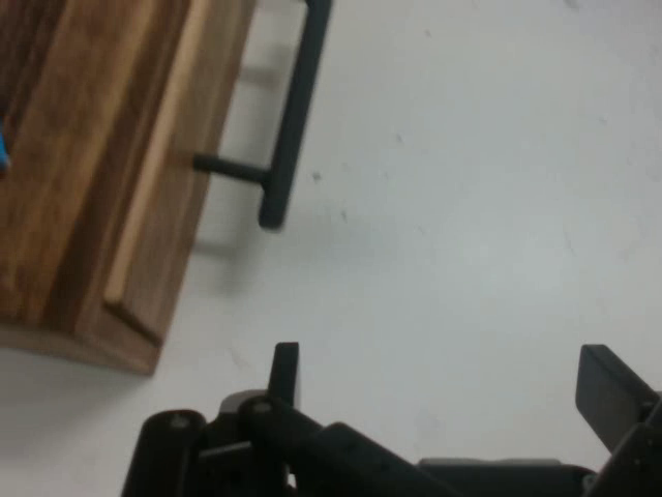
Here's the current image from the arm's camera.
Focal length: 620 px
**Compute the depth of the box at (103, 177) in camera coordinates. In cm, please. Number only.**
26.6

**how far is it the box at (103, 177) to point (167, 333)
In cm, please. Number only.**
13.4

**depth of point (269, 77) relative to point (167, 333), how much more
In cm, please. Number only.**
7.2

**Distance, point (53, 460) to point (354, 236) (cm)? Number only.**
21.9

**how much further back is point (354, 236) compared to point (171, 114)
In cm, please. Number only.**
12.0

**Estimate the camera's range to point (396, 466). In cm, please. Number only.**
10.2

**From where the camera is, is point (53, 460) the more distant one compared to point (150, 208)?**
Yep.

